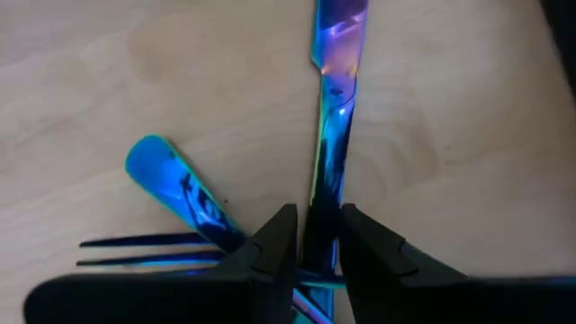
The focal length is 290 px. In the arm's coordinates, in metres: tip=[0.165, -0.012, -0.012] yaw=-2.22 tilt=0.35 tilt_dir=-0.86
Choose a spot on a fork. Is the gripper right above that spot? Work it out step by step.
Fork: at (181, 193)
Spot straight below the gripper: (317, 212)
Gap right in the picture: about -0.047 m
Gap up in the picture: about 0.009 m
Picture right, in the arm's axes = (cos(yaw), sin(yaw)) = (cos(-2.22), sin(-2.22)) = (-0.605, -0.797)
Picture up, in the arm's axes = (-sin(yaw), cos(yaw)) = (0.797, -0.605)
Move = gap right * picture right + gap up * picture up = -0.047 * (-0.605, -0.797) + 0.009 * (0.797, -0.605) = (0.036, 0.032) m
Target = tip + move = (0.165, -0.012) + (0.036, 0.032) = (0.201, 0.020) m
Distance to move = sqrt(0.036^2 + 0.032^2) = 0.048 m
Lined up (within 0.02 m)? 0.048 >= 0.02, so no
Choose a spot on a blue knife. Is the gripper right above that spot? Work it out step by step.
Blue knife: at (332, 135)
Spot straight below the gripper: (317, 212)
Gap right in the picture: about 0.005 m
Gap up in the picture: about 0.029 m
Picture right, in the arm's axes = (cos(yaw), sin(yaw)) = (cos(-2.22), sin(-2.22)) = (-0.605, -0.797)
Picture up, in the arm's axes = (-sin(yaw), cos(yaw)) = (0.797, -0.605)
Move = gap right * picture right + gap up * picture up = 0.005 * (-0.605, -0.797) + 0.029 * (0.797, -0.605) = (0.020, -0.022) m
Target = tip + move = (0.165, -0.012) + (0.020, -0.022) = (0.185, -0.034) m
Distance to move = sqrt(0.020^2 + (-0.022)^2) = 0.030 m
Lined up (within 0.02 m)? 0.030 >= 0.02, so no
